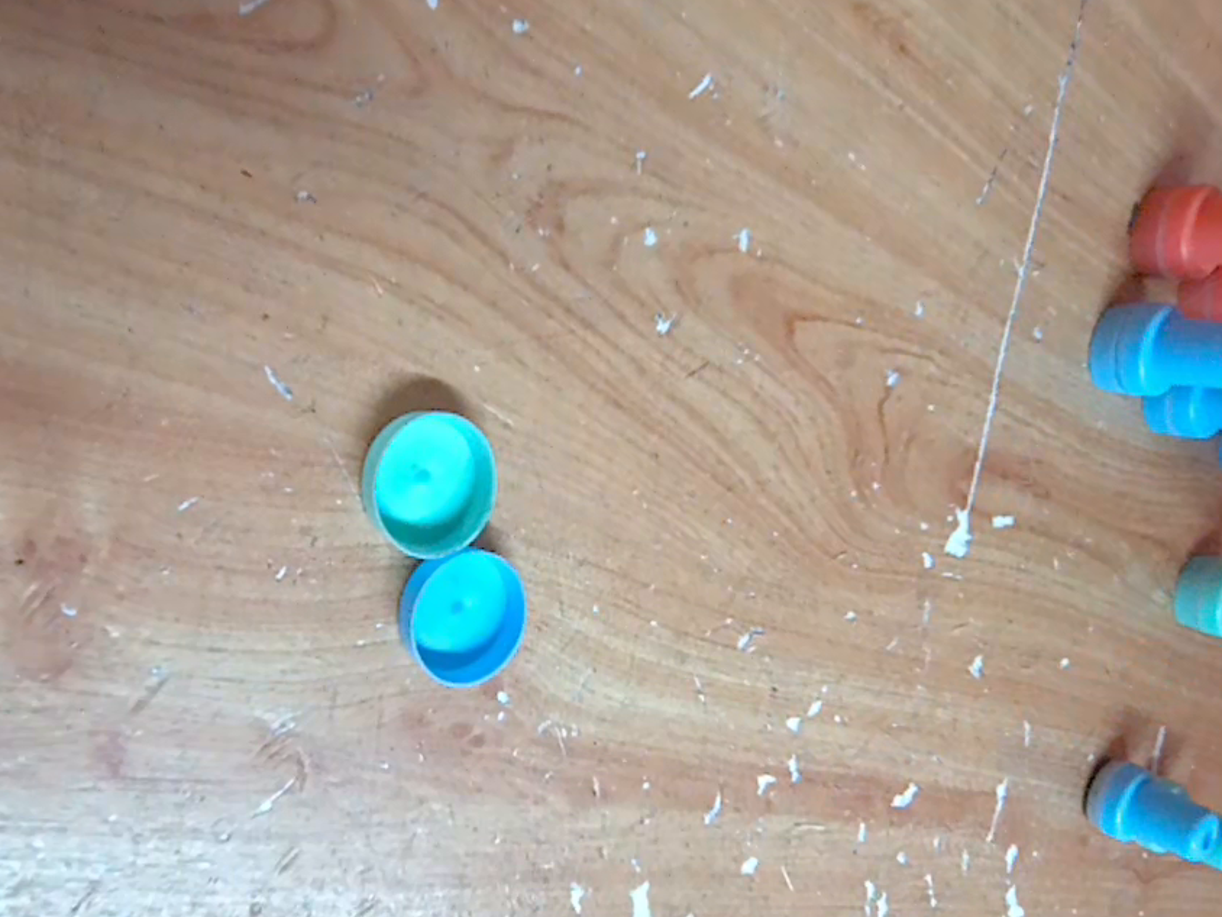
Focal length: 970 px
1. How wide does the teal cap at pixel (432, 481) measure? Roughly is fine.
~0.03m.
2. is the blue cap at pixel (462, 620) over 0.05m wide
Nope.
